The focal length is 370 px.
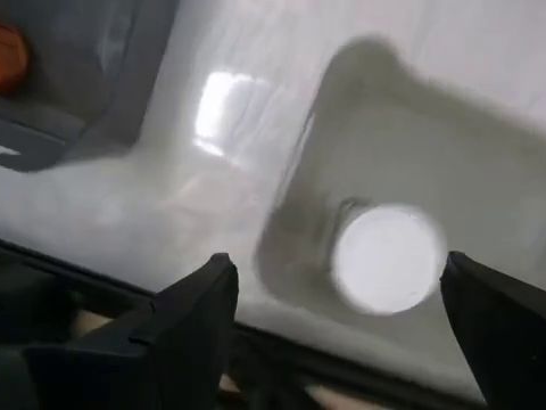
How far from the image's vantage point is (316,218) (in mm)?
267

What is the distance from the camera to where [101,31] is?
0.258m

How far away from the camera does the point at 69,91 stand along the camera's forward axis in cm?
26.2

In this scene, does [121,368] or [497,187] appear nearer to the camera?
[121,368]

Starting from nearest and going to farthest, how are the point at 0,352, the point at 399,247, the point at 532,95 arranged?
the point at 0,352 < the point at 399,247 < the point at 532,95

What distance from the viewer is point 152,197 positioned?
0.885ft

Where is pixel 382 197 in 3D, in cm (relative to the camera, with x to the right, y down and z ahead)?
(8.0, -0.5, 26.3)

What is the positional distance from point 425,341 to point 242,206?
0.173 m

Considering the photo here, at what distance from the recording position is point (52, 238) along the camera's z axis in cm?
27.5

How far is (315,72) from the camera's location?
256 millimetres

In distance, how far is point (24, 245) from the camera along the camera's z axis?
0.906 ft

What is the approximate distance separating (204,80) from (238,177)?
0.070 metres

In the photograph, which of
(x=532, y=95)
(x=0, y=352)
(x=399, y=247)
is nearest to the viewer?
(x=0, y=352)

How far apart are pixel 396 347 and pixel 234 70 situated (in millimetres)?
237

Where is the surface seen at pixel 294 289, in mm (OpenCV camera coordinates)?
(16, 63, 273)

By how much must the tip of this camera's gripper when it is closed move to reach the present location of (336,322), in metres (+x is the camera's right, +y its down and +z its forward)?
(0.028, 0.069, 0.167)

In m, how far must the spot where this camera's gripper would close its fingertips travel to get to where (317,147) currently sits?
0.165

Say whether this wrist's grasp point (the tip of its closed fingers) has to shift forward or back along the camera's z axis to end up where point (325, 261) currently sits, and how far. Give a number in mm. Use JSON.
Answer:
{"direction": "forward", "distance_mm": 162}

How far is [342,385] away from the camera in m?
0.259

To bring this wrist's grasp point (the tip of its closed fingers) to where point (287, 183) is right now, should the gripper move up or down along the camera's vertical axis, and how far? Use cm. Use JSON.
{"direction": "up", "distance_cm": 3.5}

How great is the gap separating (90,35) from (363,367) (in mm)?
304

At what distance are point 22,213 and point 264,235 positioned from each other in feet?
0.563

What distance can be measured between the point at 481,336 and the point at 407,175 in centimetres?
19.4

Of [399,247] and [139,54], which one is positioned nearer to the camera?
[399,247]

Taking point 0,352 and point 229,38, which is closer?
point 0,352

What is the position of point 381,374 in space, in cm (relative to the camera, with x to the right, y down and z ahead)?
(8.2, 12.7, 26.9)

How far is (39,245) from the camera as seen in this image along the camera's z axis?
27.6 centimetres
